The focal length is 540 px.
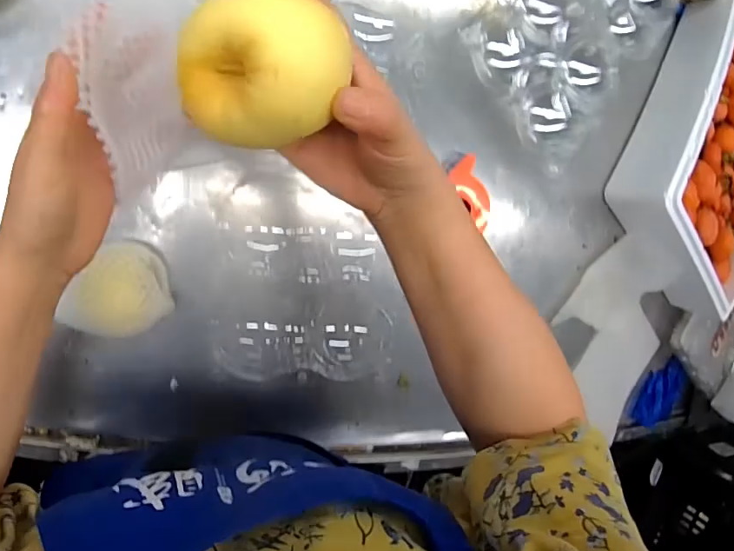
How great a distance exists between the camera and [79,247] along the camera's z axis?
252 mm

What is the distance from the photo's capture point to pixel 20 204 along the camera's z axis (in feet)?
0.68

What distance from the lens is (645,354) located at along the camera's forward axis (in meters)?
0.76

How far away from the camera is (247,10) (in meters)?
0.19

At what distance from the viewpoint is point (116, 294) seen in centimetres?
40.9

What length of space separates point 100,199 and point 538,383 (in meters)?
0.29

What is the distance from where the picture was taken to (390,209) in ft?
1.03

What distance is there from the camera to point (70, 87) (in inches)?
7.53

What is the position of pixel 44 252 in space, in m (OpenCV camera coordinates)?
(-0.156, -0.010, 0.227)

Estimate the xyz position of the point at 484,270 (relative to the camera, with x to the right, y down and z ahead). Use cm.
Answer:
(7.1, -0.2, 31.9)

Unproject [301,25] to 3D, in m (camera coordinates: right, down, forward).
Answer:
(-0.023, -0.101, 0.200)

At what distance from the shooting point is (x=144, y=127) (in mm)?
287

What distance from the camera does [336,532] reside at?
9.99 inches
